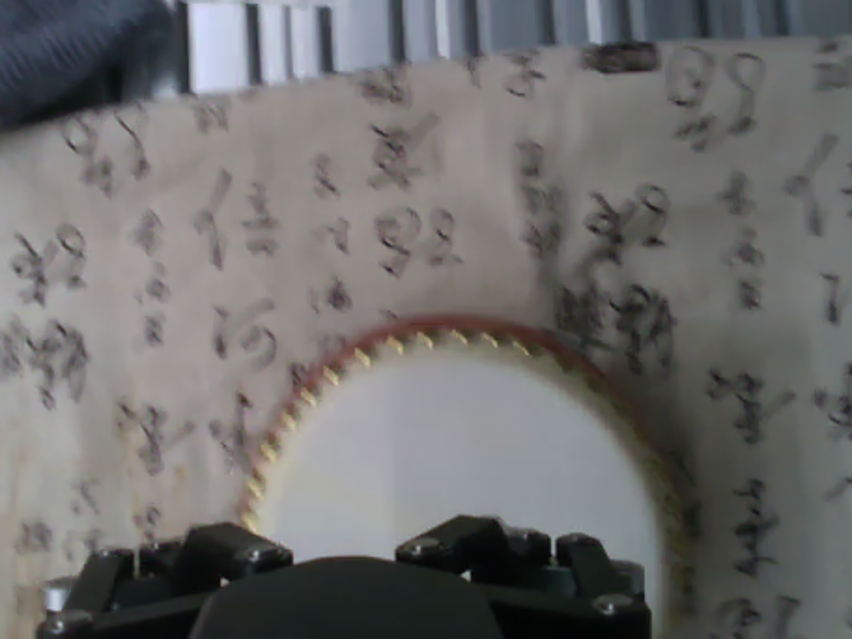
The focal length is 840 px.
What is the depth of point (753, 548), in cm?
40.2
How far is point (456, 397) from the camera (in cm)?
30.9
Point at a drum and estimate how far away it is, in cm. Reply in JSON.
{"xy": [454, 421], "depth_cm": 30.8}
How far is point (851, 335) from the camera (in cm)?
40.6
